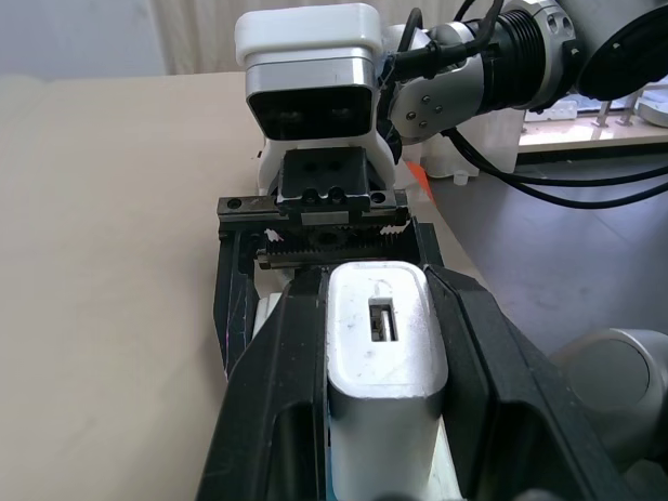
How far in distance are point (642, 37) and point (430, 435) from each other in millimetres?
258

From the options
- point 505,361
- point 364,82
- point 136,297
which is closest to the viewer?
point 505,361

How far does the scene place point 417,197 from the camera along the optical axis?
0.31 m

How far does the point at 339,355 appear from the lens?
0.261 feet

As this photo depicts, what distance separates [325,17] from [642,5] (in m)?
0.20

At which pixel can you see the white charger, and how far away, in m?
[381, 357], 0.079 m

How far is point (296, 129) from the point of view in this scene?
151 mm

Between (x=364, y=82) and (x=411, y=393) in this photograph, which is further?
(x=364, y=82)

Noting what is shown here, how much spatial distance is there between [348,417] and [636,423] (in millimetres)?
296

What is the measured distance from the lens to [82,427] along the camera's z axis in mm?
155

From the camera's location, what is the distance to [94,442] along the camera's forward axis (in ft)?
0.50

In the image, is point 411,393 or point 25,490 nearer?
point 411,393

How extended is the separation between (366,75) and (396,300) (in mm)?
75

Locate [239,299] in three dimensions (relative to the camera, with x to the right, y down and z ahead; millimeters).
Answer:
(-35, 18, 160)

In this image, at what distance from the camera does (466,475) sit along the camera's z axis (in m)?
0.07

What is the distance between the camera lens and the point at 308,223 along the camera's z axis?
0.523 ft

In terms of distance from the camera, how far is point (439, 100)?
230 millimetres

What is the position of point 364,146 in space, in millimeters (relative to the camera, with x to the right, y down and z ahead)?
(12, -40, 162)
